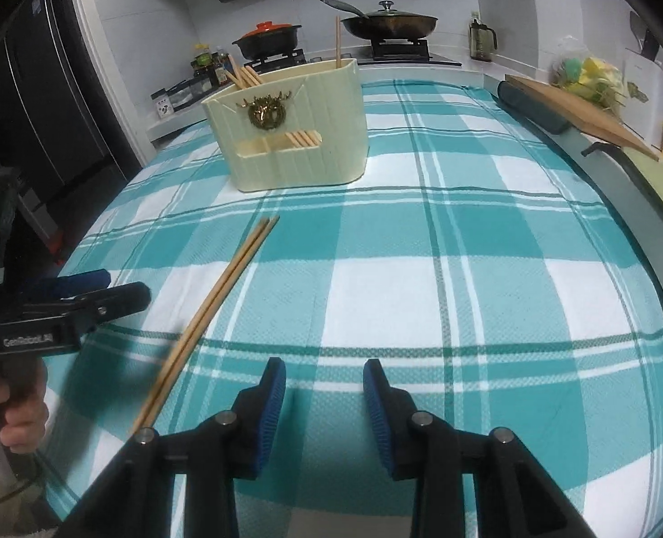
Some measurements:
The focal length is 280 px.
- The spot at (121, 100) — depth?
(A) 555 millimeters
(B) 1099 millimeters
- A
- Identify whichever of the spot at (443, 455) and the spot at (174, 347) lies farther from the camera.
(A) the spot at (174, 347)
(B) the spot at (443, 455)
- A
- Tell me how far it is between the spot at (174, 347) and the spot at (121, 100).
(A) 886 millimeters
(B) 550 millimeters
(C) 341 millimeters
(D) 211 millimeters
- A
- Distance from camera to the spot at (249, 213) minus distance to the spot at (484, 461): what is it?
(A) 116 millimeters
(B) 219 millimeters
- B
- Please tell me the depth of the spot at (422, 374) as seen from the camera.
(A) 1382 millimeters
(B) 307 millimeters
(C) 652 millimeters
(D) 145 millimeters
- D
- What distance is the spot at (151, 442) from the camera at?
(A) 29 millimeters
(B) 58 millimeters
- B
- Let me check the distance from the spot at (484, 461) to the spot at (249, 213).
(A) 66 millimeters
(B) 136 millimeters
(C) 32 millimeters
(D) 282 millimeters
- D
